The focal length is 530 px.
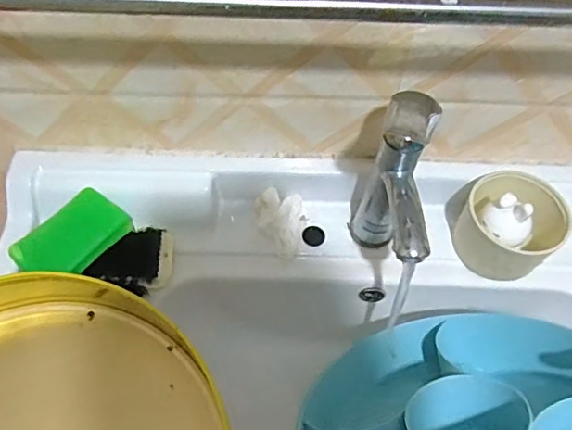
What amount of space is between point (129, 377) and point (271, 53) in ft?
1.033

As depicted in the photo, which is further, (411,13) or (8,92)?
(8,92)

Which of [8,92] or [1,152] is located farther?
[1,152]

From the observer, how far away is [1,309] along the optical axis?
1.596ft

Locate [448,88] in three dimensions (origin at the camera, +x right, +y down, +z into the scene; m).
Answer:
(0.153, -0.120, 0.513)

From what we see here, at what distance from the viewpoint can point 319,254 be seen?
580 mm

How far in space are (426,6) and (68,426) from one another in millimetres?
424

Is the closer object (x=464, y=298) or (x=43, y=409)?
(x=43, y=409)

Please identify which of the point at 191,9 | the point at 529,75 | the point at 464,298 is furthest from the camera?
the point at 464,298

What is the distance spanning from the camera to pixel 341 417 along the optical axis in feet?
1.635

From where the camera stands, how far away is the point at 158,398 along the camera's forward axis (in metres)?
0.452

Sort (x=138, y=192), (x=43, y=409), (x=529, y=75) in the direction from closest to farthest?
(x=43, y=409) → (x=529, y=75) → (x=138, y=192)

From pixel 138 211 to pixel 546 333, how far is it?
417 mm

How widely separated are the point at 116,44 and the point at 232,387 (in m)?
0.381

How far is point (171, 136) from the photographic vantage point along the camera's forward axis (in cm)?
57.0

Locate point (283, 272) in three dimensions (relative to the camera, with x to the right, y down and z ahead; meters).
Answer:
(-0.003, 0.062, 0.569)

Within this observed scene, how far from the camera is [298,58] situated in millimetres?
487

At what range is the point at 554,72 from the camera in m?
0.496

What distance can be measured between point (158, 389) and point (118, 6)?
1.011ft

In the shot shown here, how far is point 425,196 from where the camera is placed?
2.044 feet

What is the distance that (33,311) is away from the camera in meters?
0.493

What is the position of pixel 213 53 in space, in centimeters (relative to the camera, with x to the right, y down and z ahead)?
(-6.5, -14.6, 47.8)

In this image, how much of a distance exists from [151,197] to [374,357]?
0.287m
